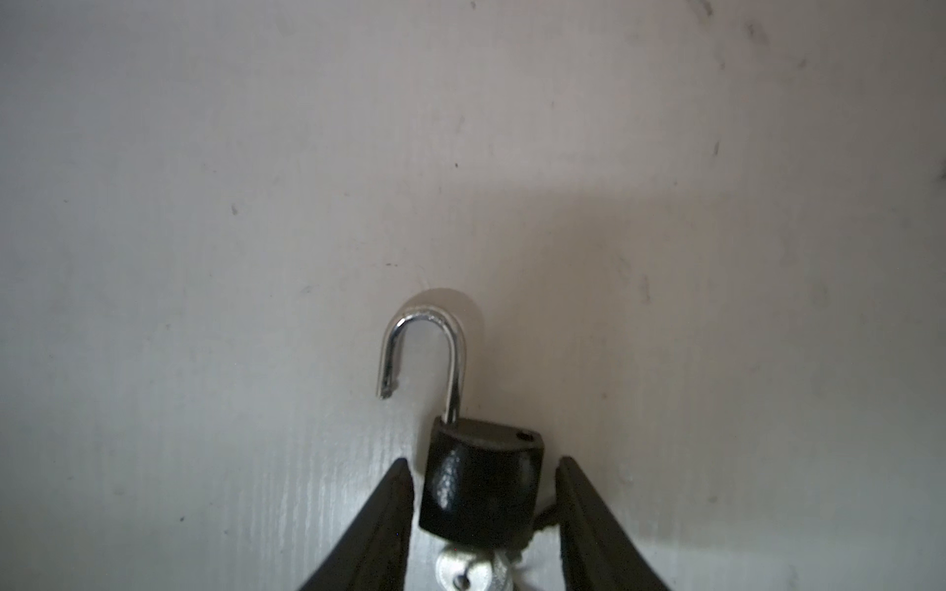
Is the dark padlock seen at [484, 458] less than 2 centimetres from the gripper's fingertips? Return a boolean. true
